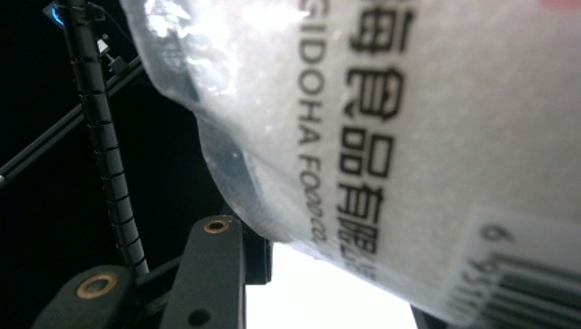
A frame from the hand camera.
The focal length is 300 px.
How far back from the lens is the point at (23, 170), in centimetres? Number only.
90.3
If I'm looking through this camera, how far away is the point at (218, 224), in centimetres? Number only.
8.9
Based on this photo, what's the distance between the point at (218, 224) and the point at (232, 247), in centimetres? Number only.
1.2
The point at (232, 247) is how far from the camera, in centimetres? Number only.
8.0
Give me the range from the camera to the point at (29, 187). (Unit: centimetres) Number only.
92.5
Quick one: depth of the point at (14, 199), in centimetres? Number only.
90.9
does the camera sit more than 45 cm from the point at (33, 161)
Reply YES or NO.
YES.
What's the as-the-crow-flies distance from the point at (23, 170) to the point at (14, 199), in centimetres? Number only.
9.5
